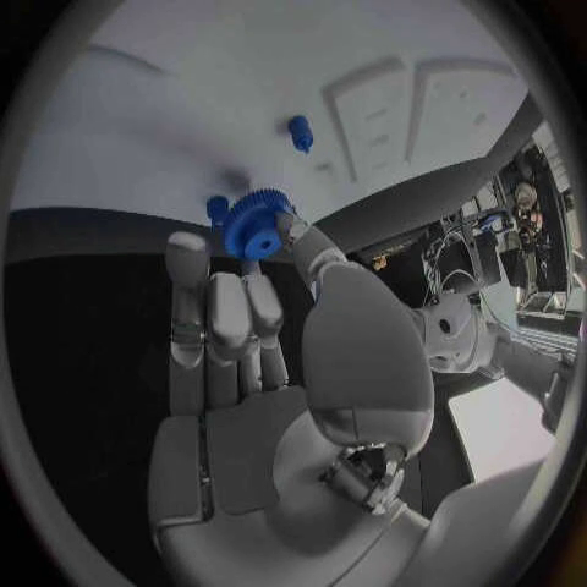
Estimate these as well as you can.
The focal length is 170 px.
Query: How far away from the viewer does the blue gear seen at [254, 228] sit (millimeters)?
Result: Depth: 107 millimeters.
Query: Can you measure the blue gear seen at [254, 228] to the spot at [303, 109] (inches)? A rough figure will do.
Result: Just about 3 inches.
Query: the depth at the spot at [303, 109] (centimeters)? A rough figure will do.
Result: About 8 centimeters.
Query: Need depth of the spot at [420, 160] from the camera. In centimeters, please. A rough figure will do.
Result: Roughly 13 centimeters from the viewpoint.
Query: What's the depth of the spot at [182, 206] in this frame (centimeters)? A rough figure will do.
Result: About 13 centimeters.
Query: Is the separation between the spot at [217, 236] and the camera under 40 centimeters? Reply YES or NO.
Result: YES
